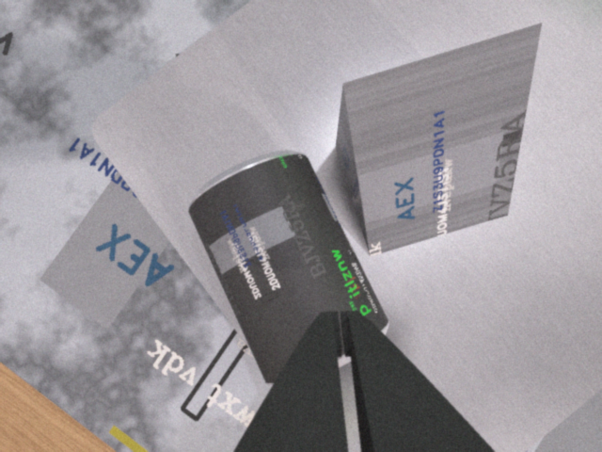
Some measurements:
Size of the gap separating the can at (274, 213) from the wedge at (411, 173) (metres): 0.015
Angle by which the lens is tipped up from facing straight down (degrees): 7
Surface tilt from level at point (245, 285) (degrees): 34
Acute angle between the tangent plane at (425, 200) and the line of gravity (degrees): 38
